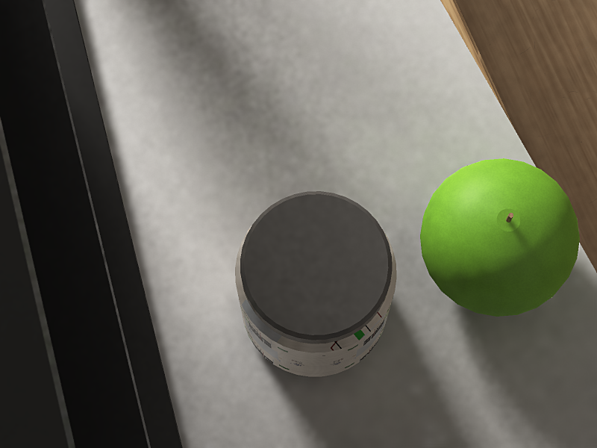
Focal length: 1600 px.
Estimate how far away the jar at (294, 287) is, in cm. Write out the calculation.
True size ≈ 7.8 cm
Edges: (238, 299), (396, 267)
Size in pixels = √((396 − 238)² + (299 − 267)²) = 161 px
Distance = focal length × true size ÷ size in pixels = 1600 × 7.8 ÷ 161 = 77.5 cm
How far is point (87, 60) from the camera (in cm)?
88.5
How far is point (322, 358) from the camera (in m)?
0.789
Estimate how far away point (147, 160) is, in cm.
88.3
